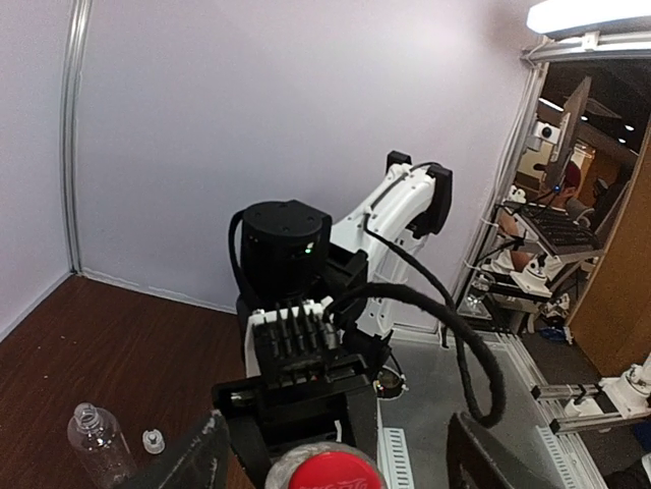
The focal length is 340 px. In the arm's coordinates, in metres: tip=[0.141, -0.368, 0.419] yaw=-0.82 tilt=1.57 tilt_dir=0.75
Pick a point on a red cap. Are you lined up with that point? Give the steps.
Red cap: at (331, 469)
Spot straight below the gripper: (331, 450)
Offset right in the image ≈ 0.000 m
Offset up in the image ≈ -0.006 m
Image right, in the arm's axes = (cos(yaw), sin(yaw)) = (cos(-0.82), sin(-0.82)) = (0.682, -0.731)
Image up, in the arm's axes = (-sin(yaw), cos(yaw)) = (0.731, 0.682)
Move = offset right × image right + offset up × image up = 0.000 × (0.682, -0.731) + (-0.006) × (0.731, 0.682) = (-0.004, -0.004) m
New position = tip + move = (0.141, -0.368) + (-0.004, -0.004) = (0.137, -0.372) m
Length of the move = √((-0.004)² + (-0.004)²) = 0.006 m
Lined up (within 0.02 m)? 0.006 < 0.02, so yes
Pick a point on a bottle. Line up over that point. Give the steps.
Bottle: at (96, 437)
Spot straight below the gripper: (331, 450)
Offset right in the image ≈ -0.218 m
Offset up in the image ≈ 0.105 m
Image right, in the arm's axes = (cos(yaw), sin(yaw)) = (cos(-0.82), sin(-0.82)) = (0.682, -0.731)
Image up, in the arm's axes = (-sin(yaw), cos(yaw)) = (0.731, 0.682)
Move = offset right × image right + offset up × image up = -0.218 × (0.682, -0.731) + 0.105 × (0.731, 0.682) = (-0.072, 0.231) m
New position = tip + move = (0.141, -0.368) + (-0.072, 0.231) = (0.069, -0.137) m
Length of the move = √((-0.072)² + 0.231²) = 0.242 m
Lined up to begin with (within 0.02 m)? 0.242 ≥ 0.02, so no
